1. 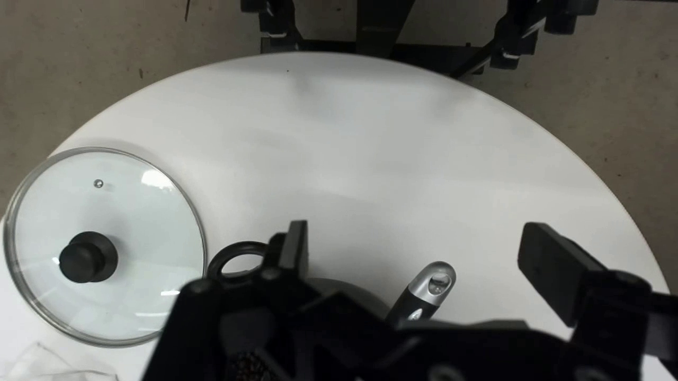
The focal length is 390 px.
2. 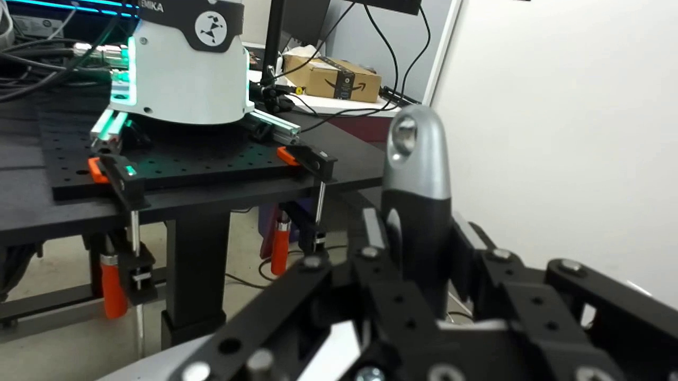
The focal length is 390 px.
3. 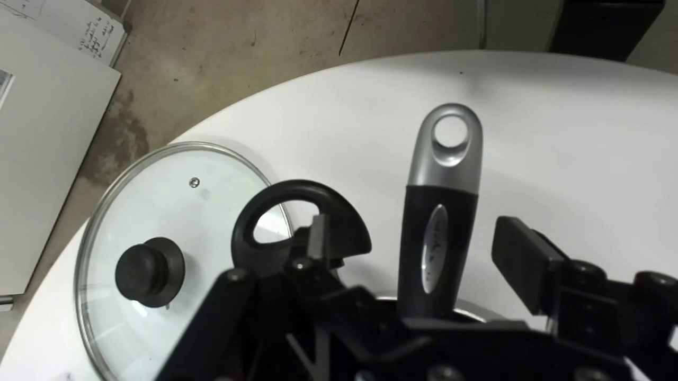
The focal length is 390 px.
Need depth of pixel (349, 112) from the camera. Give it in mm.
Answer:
343 millimeters
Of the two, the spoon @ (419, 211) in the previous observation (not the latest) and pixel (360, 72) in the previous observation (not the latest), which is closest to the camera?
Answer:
the spoon @ (419, 211) in the previous observation (not the latest)
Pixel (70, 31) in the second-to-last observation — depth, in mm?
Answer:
680 millimeters
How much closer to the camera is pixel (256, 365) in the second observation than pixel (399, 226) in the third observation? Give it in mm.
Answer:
238 millimeters
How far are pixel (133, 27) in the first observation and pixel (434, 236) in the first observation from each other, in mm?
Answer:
1164 millimeters
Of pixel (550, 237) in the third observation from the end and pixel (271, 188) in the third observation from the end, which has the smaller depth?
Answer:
pixel (550, 237) in the third observation from the end
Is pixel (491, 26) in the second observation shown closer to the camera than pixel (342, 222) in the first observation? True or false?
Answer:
false
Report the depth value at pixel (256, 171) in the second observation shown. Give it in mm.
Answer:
439 millimeters
